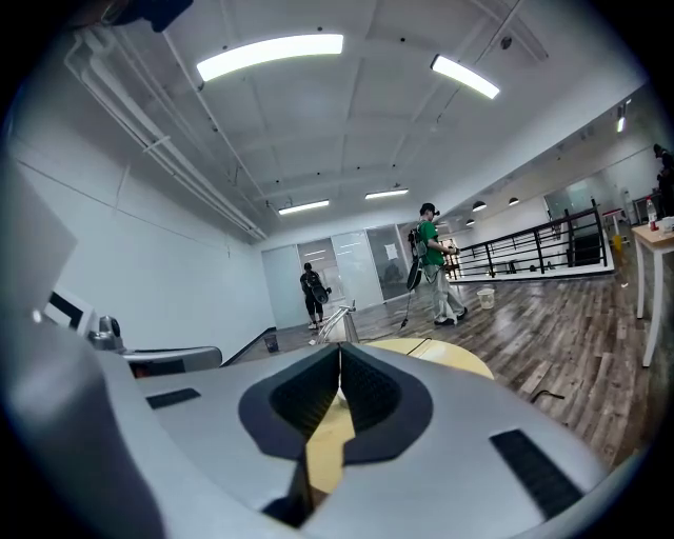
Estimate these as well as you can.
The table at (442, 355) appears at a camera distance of 17 in.
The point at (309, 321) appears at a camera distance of 184 in.
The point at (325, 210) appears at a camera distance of 203 in.
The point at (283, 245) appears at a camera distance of 195 in.
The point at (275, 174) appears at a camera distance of 140 in.
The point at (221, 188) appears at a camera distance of 120 in.
